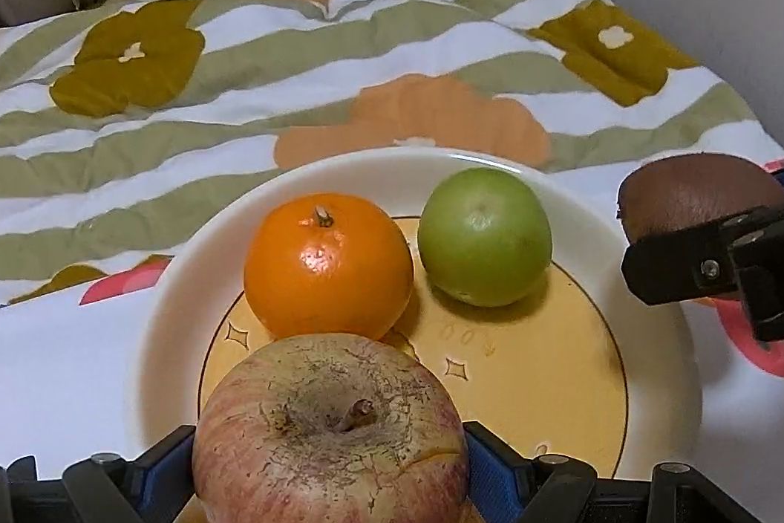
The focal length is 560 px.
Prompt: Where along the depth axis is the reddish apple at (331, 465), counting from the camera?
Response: 0.111m

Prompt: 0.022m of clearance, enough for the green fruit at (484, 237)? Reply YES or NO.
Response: NO

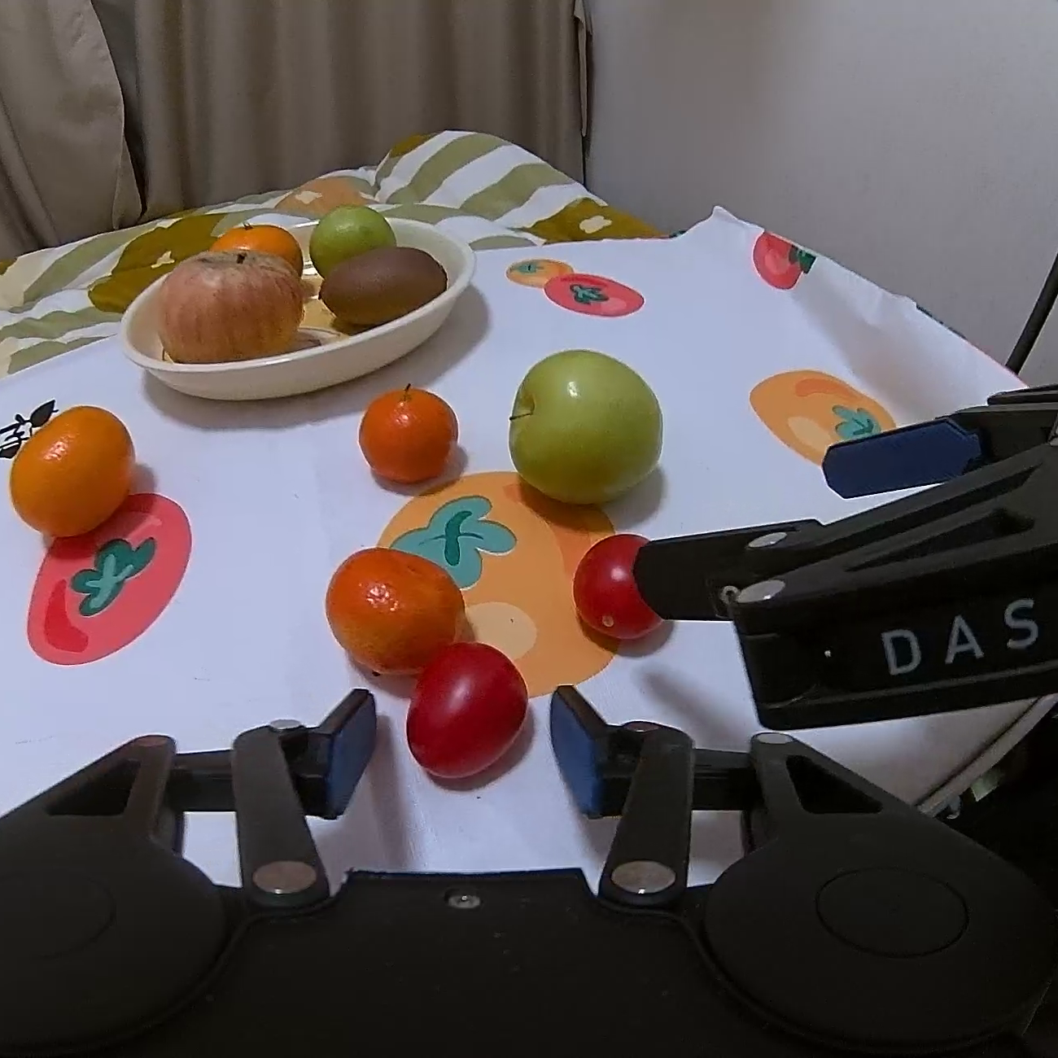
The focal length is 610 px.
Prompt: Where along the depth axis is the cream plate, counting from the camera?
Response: 0.245m

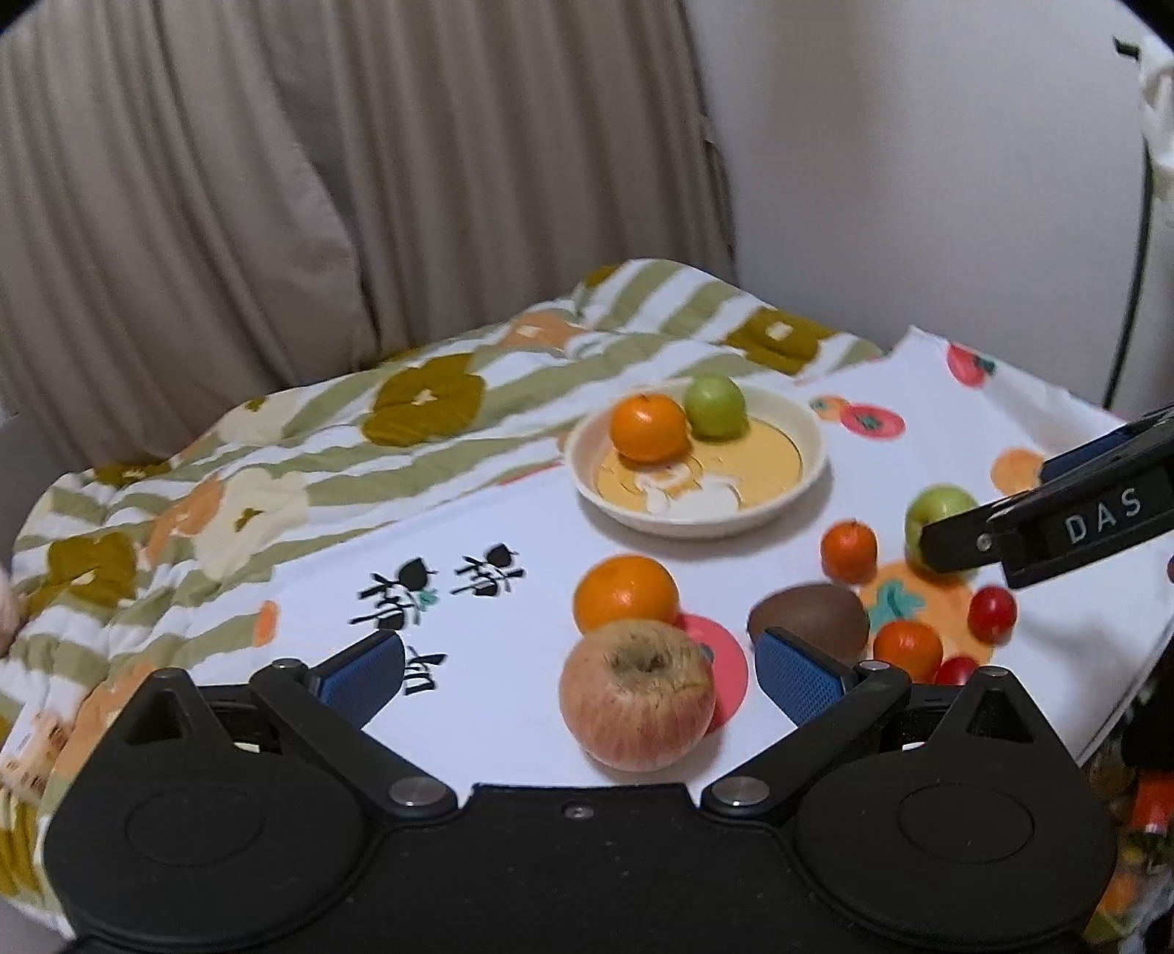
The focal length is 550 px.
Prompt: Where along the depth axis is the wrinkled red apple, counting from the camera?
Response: 0.214m

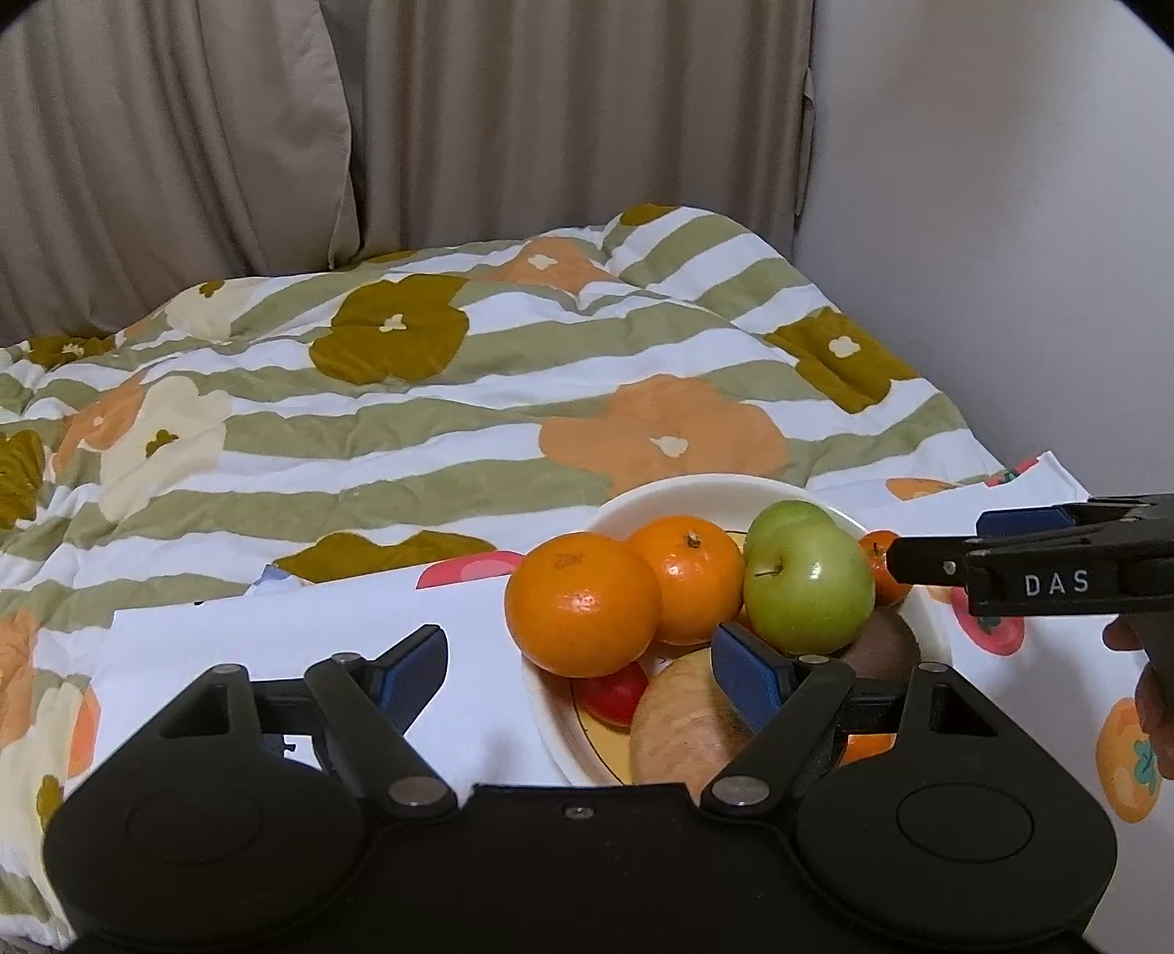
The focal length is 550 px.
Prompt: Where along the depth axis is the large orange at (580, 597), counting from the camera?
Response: 0.191m

